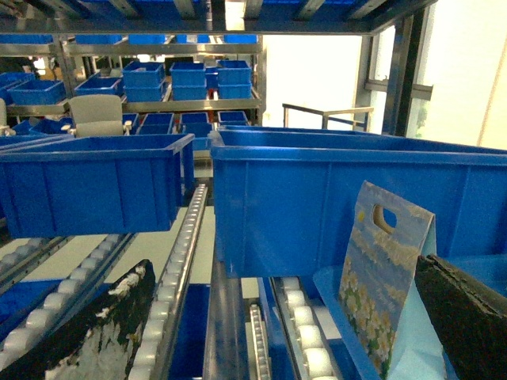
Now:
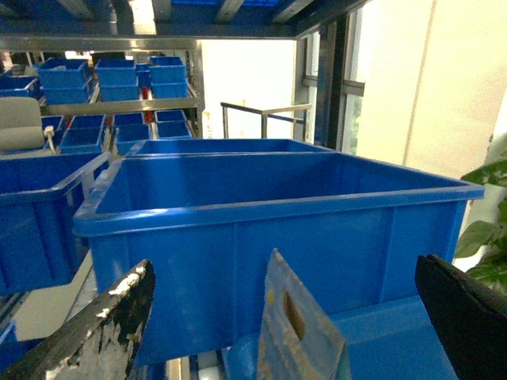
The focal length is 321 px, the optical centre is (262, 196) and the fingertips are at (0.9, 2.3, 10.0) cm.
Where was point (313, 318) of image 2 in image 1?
[404, 211]
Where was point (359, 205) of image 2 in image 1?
[436, 160]
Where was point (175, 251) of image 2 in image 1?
[281, 181]
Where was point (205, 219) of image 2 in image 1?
[307, 157]
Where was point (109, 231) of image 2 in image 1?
[236, 157]
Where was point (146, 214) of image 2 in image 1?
[264, 148]
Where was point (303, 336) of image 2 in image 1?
[393, 230]
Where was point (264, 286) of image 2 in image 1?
[352, 213]
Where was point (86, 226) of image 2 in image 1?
[220, 151]
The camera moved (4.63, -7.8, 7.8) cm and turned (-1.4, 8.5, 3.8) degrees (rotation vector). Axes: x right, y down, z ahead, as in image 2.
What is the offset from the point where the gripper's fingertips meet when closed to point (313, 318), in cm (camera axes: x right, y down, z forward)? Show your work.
Match in image 1: (404, 211)
Lens distortion: small
Without the rotation = (404, 211) rotated by (1.4, -8.5, -3.8) degrees = (351, 195)
Shift in y = 195 − 318 = -123 px
Pixels from centre = 195 − 196 = -1 px
Depth = (focal length × move down − pixels from centre × move ahead) ÷ shift = (321 × (-7.8) − (-1) × 7.8) ÷ (-123) = (-2503.8 − (-7.8)) ÷ (-123) = -2496 ÷ (-123) = 20.3 cm
Right of the camera = (x − centre x) × depth ÷ focal length = (313 − 262) × 20.3 ÷ 321 = 3.2 cm
Down from the camera = (y − centre y) × depth ÷ focal length = (318 − 196) × 20.3 ÷ 321 = 7.7 cm
From the fingertips = (right, down, depth) − fingertips = (3.2, 7.7, 20.3) − (0.9, 2.3, 10.0) = (2.3, 5.4, 10.3) cm
Is that point where the fingertips would close? no
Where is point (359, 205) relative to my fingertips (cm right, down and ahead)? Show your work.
Match in image 1: (436, 160)
Lens distortion: small
Without the rotation = (436, 160) rotated by (1.4, -8.5, -3.8) degrees = (376, 145)
Shift in y = 145 − 205 = -60 px
Pixels from centre = 145 − 196 = -51 px
Depth = (focal length × move down − pixels from centre × move ahead) ÷ shift = (321 × (-7.8) − (-51) × 7.8) ÷ (-60) = (-2503.8 − (-397.8)) ÷ (-60) = -2106 ÷ (-60) = 35.1 cm
Right of the camera = (x − centre x) × depth ÷ focal length = (359 − 262) × 35.1 ÷ 321 = 10.6 cm
Down from the camera = (y − centre y) × depth ÷ focal length = (205 − 196) × 35.1 ÷ 321 = 1.0 cm
From the fingertips = (right, down, depth) − fingertips = (10.6, 1.0, 35.1) − (0.9, 2.3, 10.0) = (9.7, -1.3, 25.1) cm
Is that point where the fingertips would close? no
